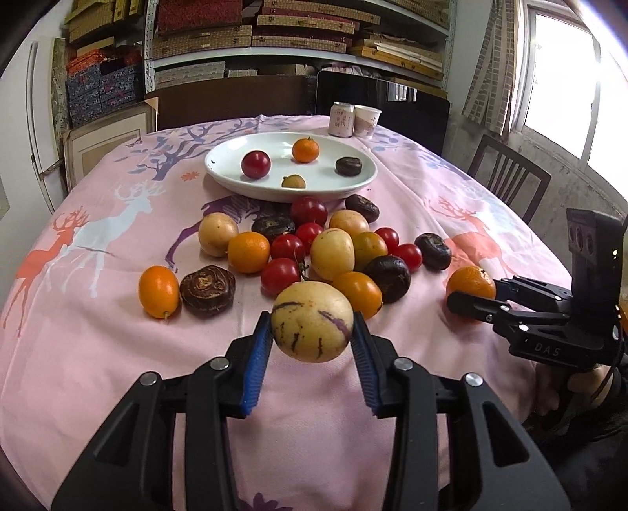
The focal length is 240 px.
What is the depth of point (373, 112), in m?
0.526
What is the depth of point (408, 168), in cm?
42.7
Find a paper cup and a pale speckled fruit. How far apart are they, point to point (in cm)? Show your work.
Paper cup: pixel (367, 116), depth ≈ 53.5 cm
Pale speckled fruit: pixel (313, 316), depth ≈ 10.8 cm
Difference in the image plane ≈ 42.1 cm
Depth difference = 53.5 − 10.8 = 42.7 cm
Straight-line distance = √(difference in the image plane² + depth difference²) = √(42.1² + 42.7²) = 60.0 cm
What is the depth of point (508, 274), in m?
0.233
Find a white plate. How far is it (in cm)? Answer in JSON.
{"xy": [334, 149], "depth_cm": 41.1}
